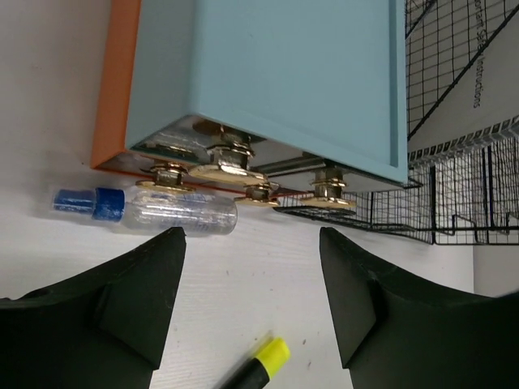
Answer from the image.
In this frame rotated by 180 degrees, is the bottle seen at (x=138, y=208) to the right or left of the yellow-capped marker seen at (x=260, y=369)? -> right
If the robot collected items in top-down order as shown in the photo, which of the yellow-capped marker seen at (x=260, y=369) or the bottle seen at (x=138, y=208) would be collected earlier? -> the bottle
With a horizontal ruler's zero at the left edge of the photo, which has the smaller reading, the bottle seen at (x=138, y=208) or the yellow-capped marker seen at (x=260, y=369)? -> the bottle
